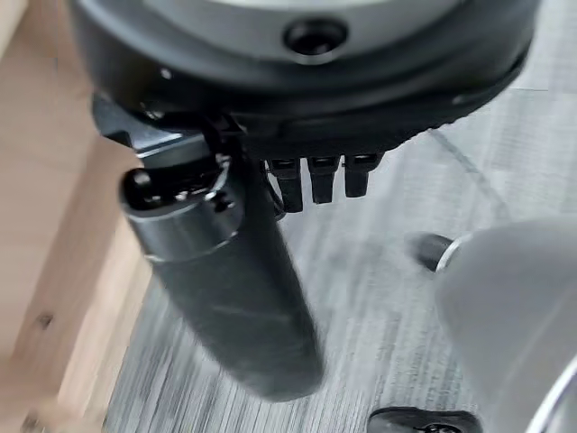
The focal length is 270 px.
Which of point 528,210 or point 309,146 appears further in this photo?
point 528,210

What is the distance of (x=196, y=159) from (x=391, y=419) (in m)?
0.61

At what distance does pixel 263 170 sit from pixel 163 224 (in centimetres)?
3.6

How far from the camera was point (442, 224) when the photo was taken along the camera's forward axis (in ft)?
1.89

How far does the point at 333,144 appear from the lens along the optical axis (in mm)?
68

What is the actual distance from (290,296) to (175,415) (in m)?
0.79

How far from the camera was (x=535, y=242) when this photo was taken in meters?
0.15

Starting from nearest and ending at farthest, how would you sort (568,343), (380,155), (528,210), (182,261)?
(182,261) → (380,155) → (568,343) → (528,210)

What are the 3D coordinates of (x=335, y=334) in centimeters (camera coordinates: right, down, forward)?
(10.4, 23.7, 59.1)

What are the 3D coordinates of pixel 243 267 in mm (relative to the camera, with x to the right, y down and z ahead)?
(-11, 11, 69)

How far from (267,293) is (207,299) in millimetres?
16

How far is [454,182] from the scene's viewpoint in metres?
0.59

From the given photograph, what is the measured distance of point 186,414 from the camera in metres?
0.66

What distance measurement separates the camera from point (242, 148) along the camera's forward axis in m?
0.07

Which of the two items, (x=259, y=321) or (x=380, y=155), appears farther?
(x=380, y=155)

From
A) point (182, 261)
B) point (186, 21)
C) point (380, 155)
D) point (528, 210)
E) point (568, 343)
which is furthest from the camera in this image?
point (528, 210)

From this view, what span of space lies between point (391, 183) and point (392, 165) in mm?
45

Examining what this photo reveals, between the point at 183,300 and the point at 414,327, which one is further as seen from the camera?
the point at 414,327

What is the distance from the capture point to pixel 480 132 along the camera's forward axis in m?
0.60

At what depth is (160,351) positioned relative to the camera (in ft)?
2.36

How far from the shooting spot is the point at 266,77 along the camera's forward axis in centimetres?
4.7

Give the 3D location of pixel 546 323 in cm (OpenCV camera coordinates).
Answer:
(14.9, 5.6, 15.5)

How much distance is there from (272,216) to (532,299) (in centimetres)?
14.4
